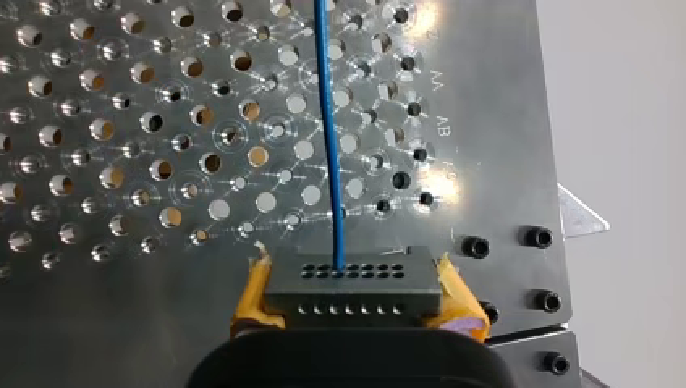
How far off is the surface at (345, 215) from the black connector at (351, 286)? Roughly 0.102 m.
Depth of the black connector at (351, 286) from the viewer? Roughly 0.113 m.
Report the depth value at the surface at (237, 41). The depth is 0.204 m.
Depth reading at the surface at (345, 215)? Roughly 0.214 m from the viewpoint.
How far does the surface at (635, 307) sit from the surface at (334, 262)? I'd say 0.216 m.
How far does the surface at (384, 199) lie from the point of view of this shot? Around 0.216 m.
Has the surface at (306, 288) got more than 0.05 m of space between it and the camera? yes
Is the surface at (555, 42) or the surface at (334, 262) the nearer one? Going with the surface at (334, 262).
